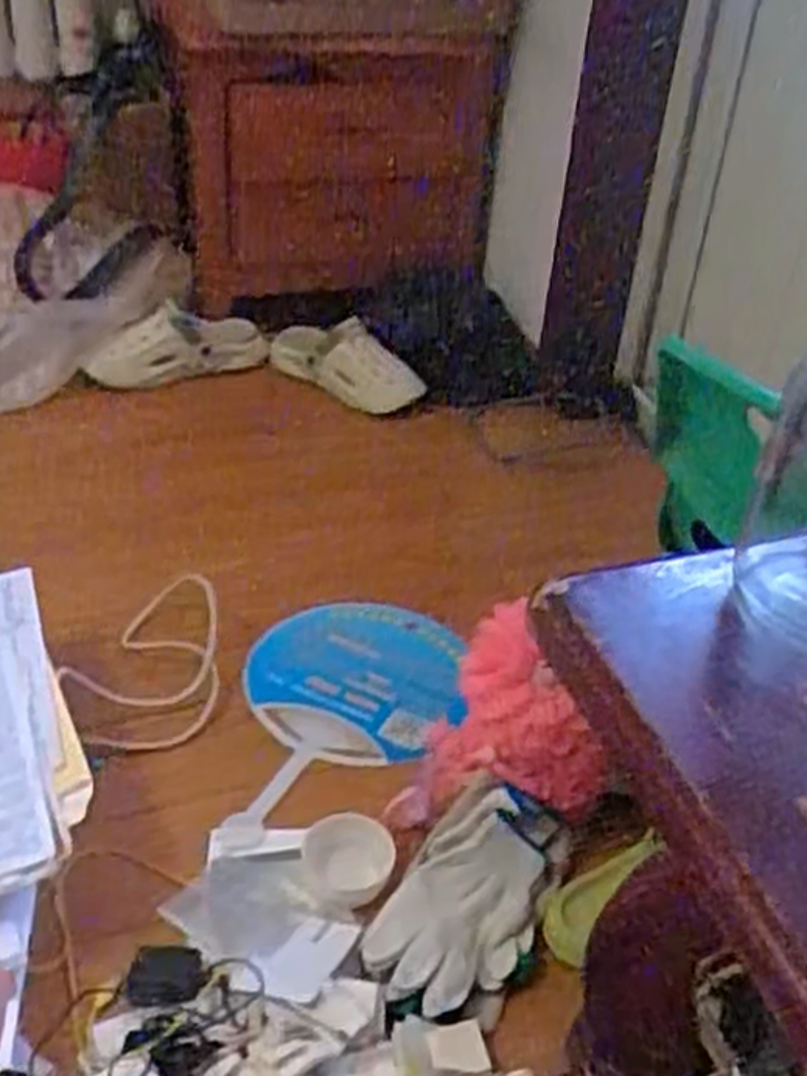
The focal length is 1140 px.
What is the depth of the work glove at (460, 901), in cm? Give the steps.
Opposite edges: (529, 800), (387, 1013)
True span ≈ 23.2 cm
Span in the image = √((529 − 387)² + (1013 − 800)²) = 256 px
Depth = focal length × true span ÷ span in the image = 1140 × 23.2 ÷ 256 = 103.3 cm
